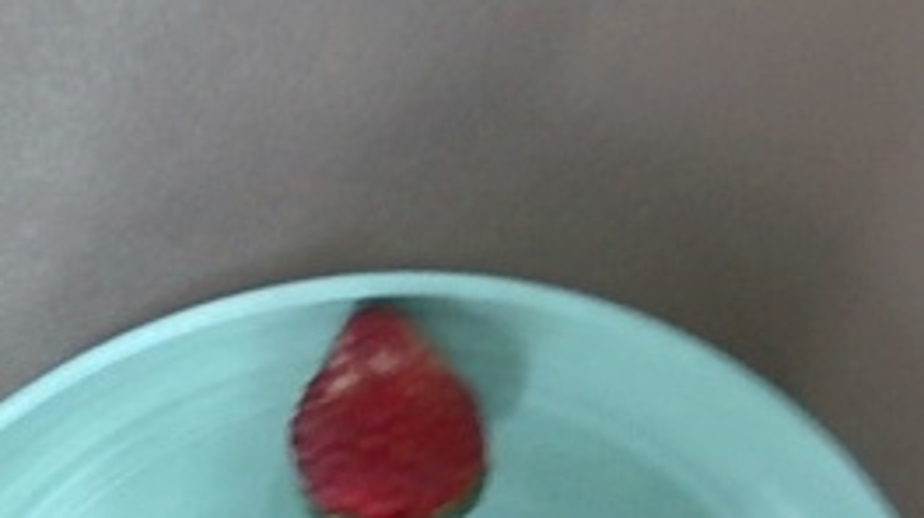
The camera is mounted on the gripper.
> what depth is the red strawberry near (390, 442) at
That's 20.3 centimetres.
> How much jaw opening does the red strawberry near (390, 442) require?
roughly 3.0 centimetres
